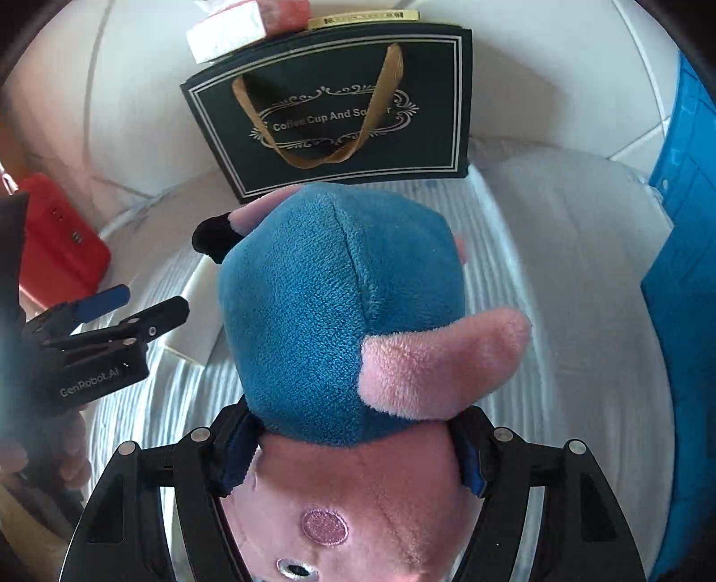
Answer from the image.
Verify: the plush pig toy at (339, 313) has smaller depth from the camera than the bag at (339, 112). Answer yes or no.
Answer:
yes
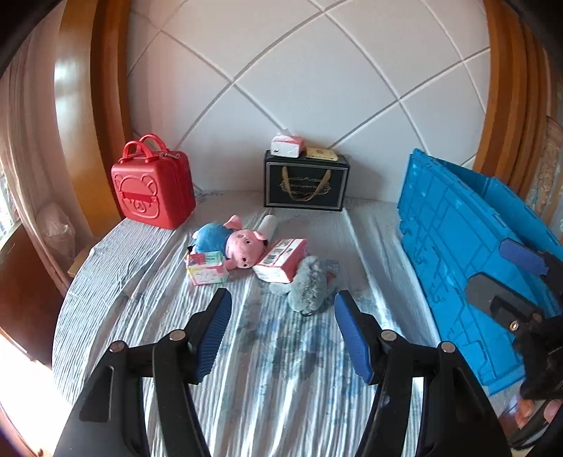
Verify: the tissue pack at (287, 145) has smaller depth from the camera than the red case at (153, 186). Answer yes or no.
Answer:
no
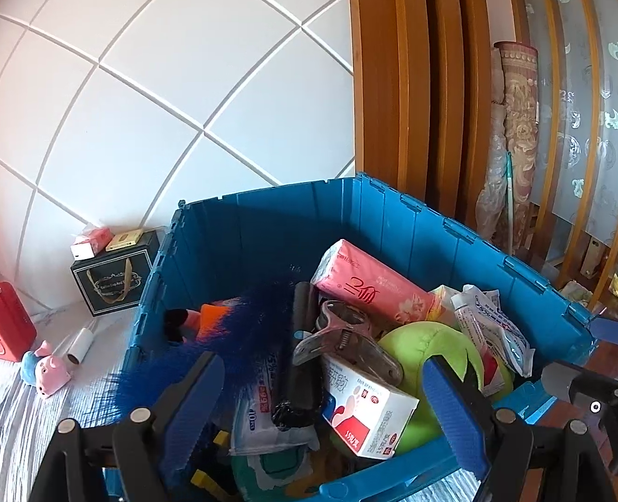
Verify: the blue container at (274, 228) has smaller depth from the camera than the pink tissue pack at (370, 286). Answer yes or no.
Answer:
no
